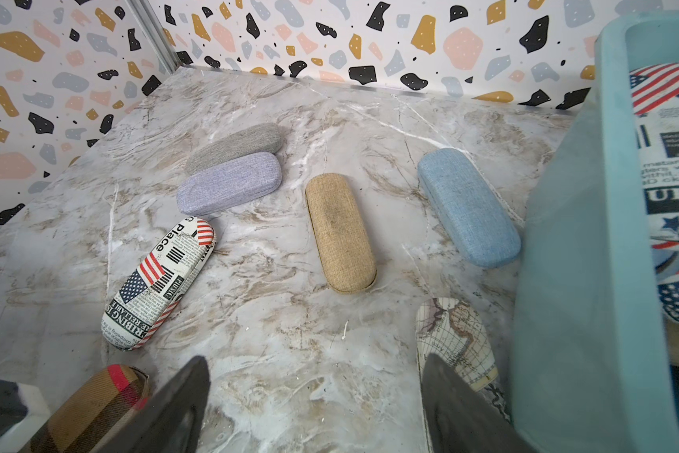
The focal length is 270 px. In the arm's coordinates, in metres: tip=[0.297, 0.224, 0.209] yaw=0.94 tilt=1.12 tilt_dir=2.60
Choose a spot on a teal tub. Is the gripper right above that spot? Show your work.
Teal tub: pixel (565, 290)
Going straight down, the gripper lands at: (350, 410)
Error right in the image ≈ 0.146 m
Error up in the image ≈ 0.052 m
Image right, in the arm's axes = (cos(yaw), sin(yaw)) = (cos(0.94), sin(0.94)) = (0.590, 0.808)
Image up, in the arm's axes = (-sin(yaw), cos(yaw)) = (-0.808, 0.590)
Move = error right · image right + error up · image up = 0.146 · (0.590, 0.808) + 0.052 · (-0.808, 0.590) = (0.044, 0.149) m
New position = tip + move = (0.297, 0.224) + (0.044, 0.149) = (0.341, 0.373) m
Length of the move = √(0.044² + 0.149²) = 0.155 m
Lined up (within 0.02 m)? 0.155 ≥ 0.02, so no
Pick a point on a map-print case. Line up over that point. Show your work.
Map-print case: pixel (455, 339)
Going straight down, the gripper lands at: (350, 410)
Error right in the image ≈ 0.094 m
Error up in the image ≈ 0.045 m
Image right, in the arm's axes = (cos(yaw), sin(yaw)) = (cos(0.94), sin(0.94)) = (0.590, 0.808)
Image up, in the arm's axes = (-sin(yaw), cos(yaw)) = (-0.808, 0.590)
Move = error right · image right + error up · image up = 0.094 · (0.590, 0.808) + 0.045 · (-0.808, 0.590) = (0.019, 0.103) m
New position = tip + move = (0.297, 0.224) + (0.019, 0.103) = (0.316, 0.327) m
Length of the move = √(0.019² + 0.103²) = 0.105 m
Lined up to begin with (within 0.02 m)? 0.105 ≥ 0.02, so no
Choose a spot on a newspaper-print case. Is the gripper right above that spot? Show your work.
Newspaper-print case: pixel (159, 282)
Going straight down, the gripper lands at: (350, 410)
Error right in the image ≈ -0.218 m
Error up in the image ≈ 0.116 m
Image right, in the arm's axes = (cos(yaw), sin(yaw)) = (cos(0.94), sin(0.94)) = (0.590, 0.808)
Image up, in the arm's axes = (-sin(yaw), cos(yaw)) = (-0.808, 0.590)
Move = error right · image right + error up · image up = -0.218 · (0.590, 0.808) + 0.116 · (-0.808, 0.590) = (-0.222, -0.108) m
New position = tip + move = (0.297, 0.224) + (-0.222, -0.108) = (0.075, 0.116) m
Length of the move = √((-0.222)² + (-0.108)²) = 0.247 m
Lined up (within 0.02 m)? 0.247 ≥ 0.02, so no
